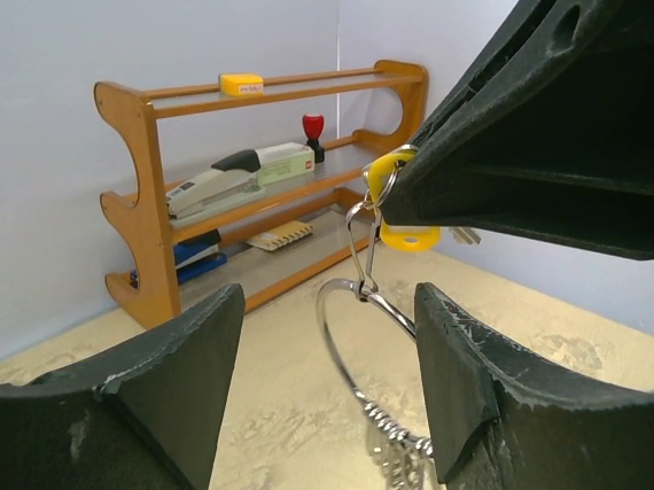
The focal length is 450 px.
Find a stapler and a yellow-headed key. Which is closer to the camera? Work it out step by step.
Stapler: at (225, 186), depth: about 55.2 cm
Yellow-headed key: at (404, 238), depth: about 15.5 cm
Compare the depths: 15.5 < 55.2
Closer to the camera: yellow-headed key
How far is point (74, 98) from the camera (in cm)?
53.6
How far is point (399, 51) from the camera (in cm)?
77.0
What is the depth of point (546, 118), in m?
0.11
